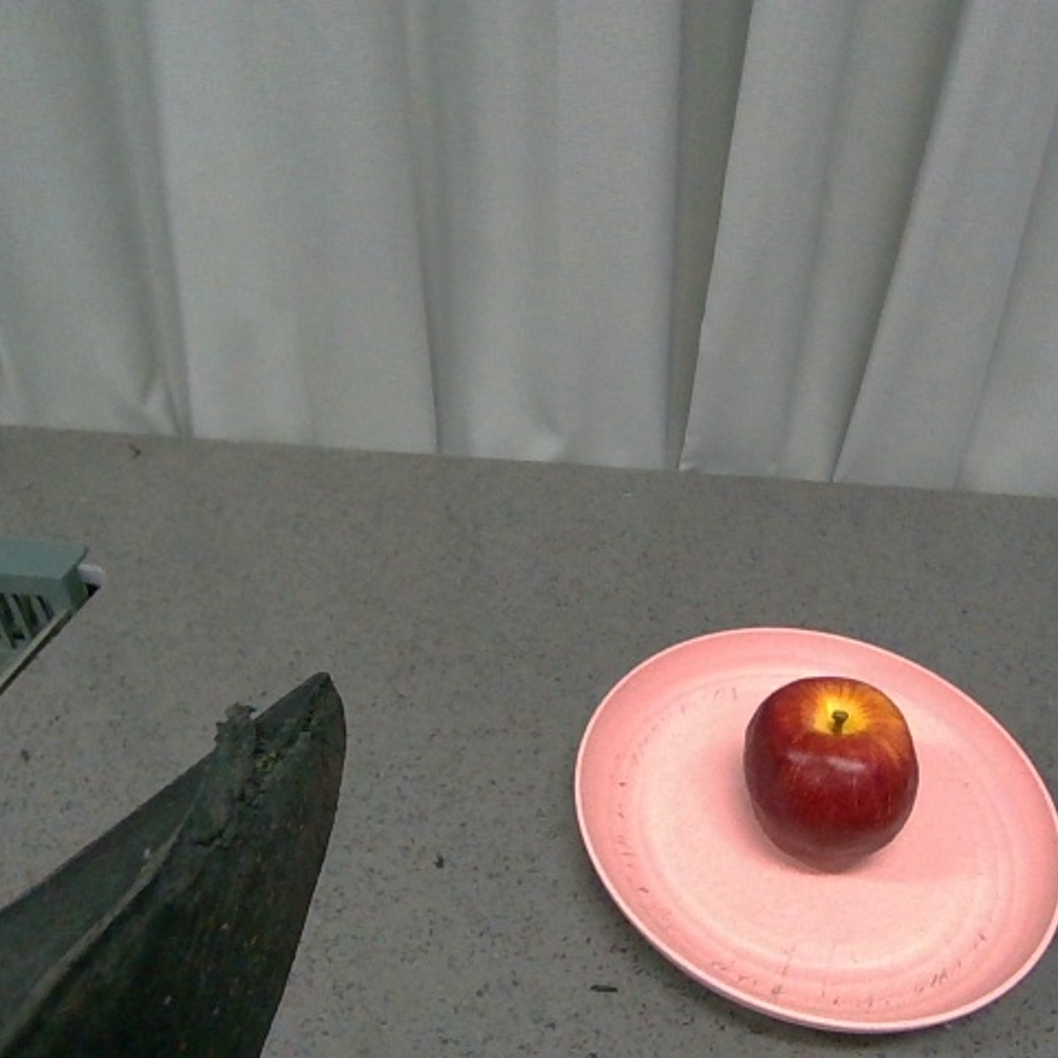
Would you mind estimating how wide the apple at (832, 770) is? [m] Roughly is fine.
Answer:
0.07
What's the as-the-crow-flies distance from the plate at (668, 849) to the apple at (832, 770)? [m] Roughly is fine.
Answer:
0.09
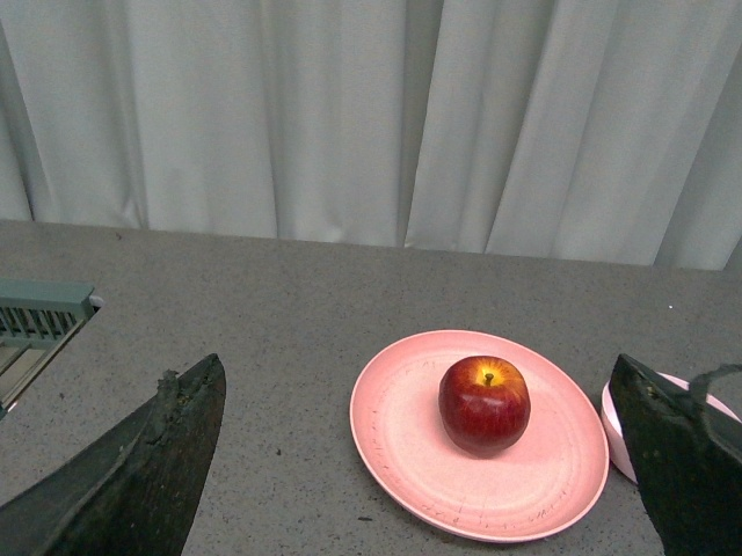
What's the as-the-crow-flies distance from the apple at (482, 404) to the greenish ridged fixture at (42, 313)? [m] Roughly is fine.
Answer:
0.55
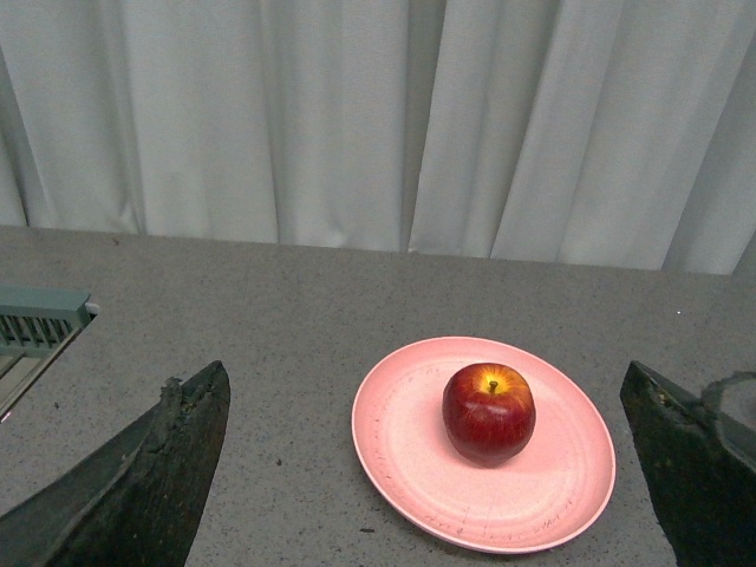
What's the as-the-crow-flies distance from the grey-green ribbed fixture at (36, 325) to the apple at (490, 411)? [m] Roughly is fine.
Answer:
0.56
